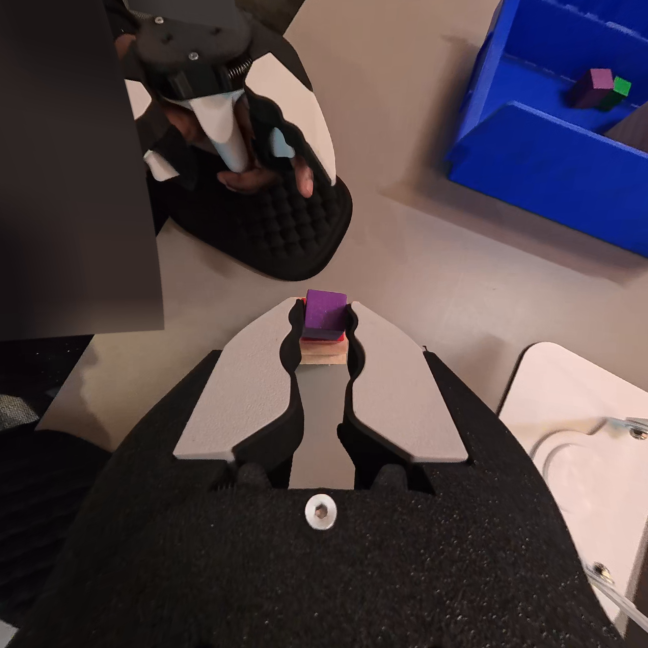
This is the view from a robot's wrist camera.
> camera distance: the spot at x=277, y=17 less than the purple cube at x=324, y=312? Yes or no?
No.
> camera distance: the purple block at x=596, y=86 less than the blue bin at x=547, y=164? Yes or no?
No.
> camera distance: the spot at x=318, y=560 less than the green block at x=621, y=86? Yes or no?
Yes.
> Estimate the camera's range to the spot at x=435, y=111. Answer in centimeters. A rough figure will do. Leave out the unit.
31
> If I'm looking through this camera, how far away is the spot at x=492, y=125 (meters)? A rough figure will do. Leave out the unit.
0.22
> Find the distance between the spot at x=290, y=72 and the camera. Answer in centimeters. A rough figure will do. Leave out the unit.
16
